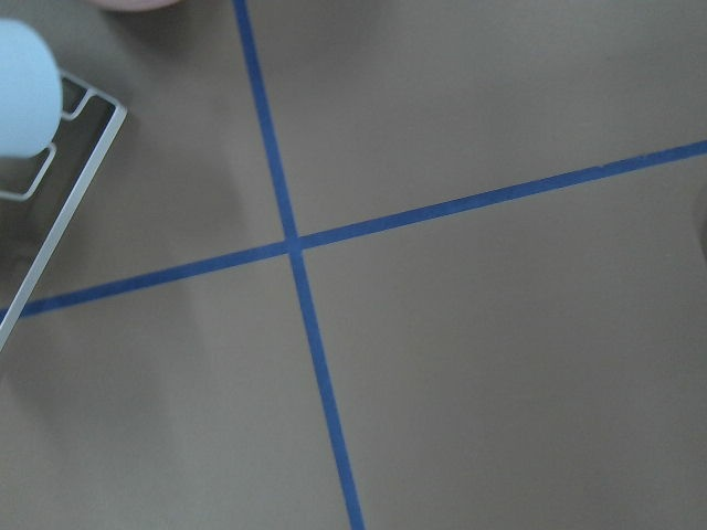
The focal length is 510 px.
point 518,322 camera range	0.377 metres
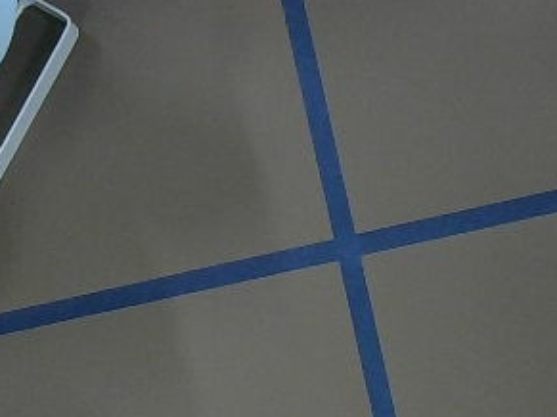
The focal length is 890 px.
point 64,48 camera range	0.413 metres
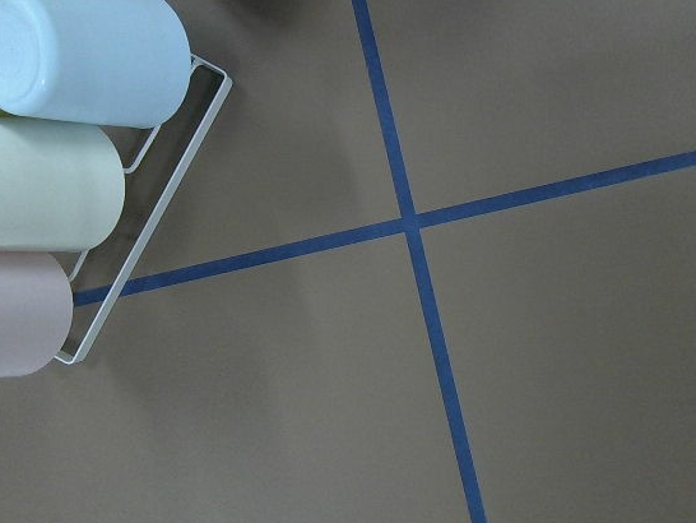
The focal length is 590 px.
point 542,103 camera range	0.394 metres
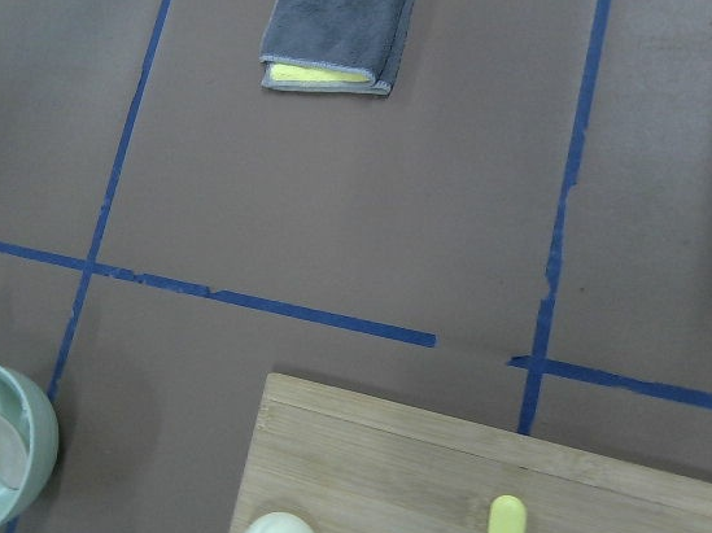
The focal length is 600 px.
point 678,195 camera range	0.407 metres
